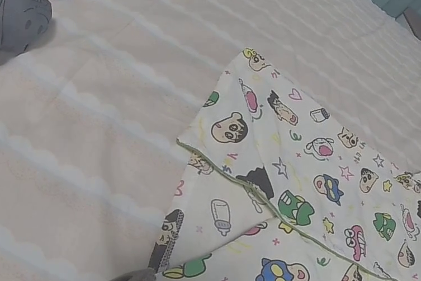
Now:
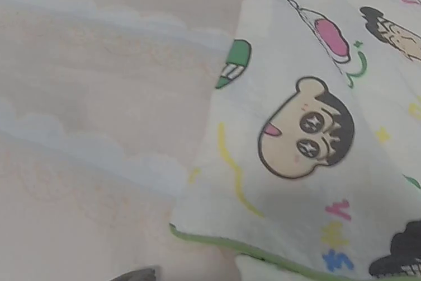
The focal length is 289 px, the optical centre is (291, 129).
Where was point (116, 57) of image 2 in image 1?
[174, 99]
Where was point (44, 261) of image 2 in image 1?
[145, 160]
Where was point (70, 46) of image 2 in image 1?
[155, 88]
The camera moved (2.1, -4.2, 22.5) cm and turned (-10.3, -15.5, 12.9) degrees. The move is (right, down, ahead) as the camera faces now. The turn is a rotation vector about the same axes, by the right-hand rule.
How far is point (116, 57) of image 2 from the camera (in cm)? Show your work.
Same point in image 1: (174, 99)
Lens distortion: too large to triangulate
Depth ≈ 11.7 cm
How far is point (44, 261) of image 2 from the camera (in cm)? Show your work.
Same point in image 1: (145, 160)
Lens distortion: too large to triangulate
Depth ≈ 7.4 cm
